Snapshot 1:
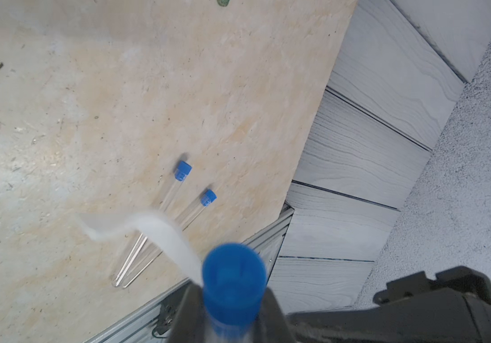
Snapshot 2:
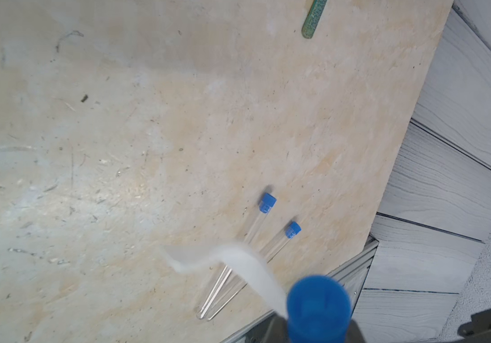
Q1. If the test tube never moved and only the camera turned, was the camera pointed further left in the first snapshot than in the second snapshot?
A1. No.

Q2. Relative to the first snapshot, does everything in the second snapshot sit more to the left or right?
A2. Right.

